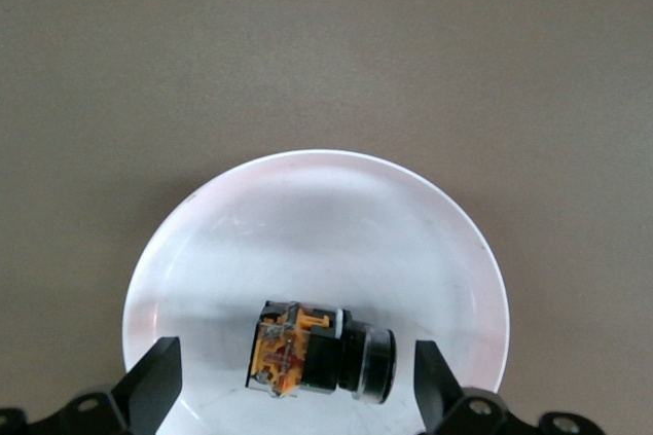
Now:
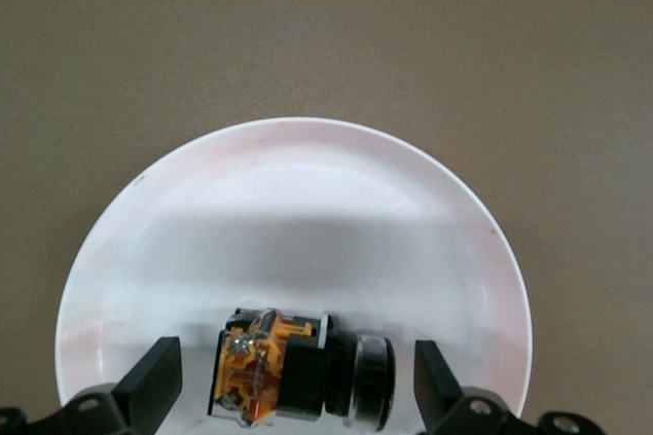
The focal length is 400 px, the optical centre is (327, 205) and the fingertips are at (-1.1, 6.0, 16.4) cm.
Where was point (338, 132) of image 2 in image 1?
[356, 161]
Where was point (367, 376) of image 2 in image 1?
[374, 361]
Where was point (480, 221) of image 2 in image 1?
[472, 238]
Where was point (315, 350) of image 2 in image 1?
[332, 340]
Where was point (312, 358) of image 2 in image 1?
[331, 347]
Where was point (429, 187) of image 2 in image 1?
[430, 207]
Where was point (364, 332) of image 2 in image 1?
[372, 324]
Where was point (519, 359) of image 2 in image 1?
[499, 349]
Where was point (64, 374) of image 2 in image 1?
[129, 343]
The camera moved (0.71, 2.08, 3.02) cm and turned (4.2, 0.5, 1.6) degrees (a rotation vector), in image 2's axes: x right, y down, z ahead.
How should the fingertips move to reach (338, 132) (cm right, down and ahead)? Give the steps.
Match in image 1: (356, 161)
Lens distortion: small
With the camera's turn undone = (356, 161) rotated by (-4.2, -0.5, -1.6) degrees = (352, 190)
Disparity in y = 190 - 132 = 58 px
Pixels from centre = 190 - 205 = -15 px
Depth = (focal length · move down - pixels from centre · move ahead) / disparity = (400 · 2.08 - (-15) · 3.02) / 58 = (832 - (-45.3)) / 58 = 877.3 / 58 = 15.1 cm
Right of the camera = (x - centre x) · depth / focal length = (338 - 327) · 15.1 / 400 = 0.4 cm
Down from the camera = (y - centre y) · depth / focal length = (132 - 205) · 15.1 / 400 = -2.8 cm
From the fingertips = (right, down, depth) - fingertips = (0.4, -2.8, 15.1) - (-1.1, 6.0, 16.4) = (1.5, -8.8, -1.3) cm
If I closed now, would that point be between the fingertips? no
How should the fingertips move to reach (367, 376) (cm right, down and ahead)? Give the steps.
Match in image 1: (374, 361)
Lens distortion: small
With the camera's turn undone = (374, 361) rotated by (-4.2, -0.5, -1.6) degrees = (377, 394)
Disparity in y = 394 - 376 = 18 px
Pixels from centre = 394 - 205 = 189 px
Depth = (focal length · move down - pixels from centre · move ahead) / disparity = (400 · 2.08 - 189 · 3.02) / 18 = (832 - 570.78) / 18 = 261.22 / 18 = 14.5 cm
Right of the camera = (x - centre x) · depth / focal length = (367 - 327) · 14.5 / 400 = 1.4 cm
Down from the camera = (y - centre y) · depth / focal length = (376 - 205) · 14.5 / 400 = 6.2 cm
From the fingertips = (right, down, depth) - fingertips = (1.4, 6.2, 14.5) - (-1.1, 6.0, 16.4) = (2.5, 0.2, -1.9) cm
If I closed now, would that point be between the fingertips? maybe
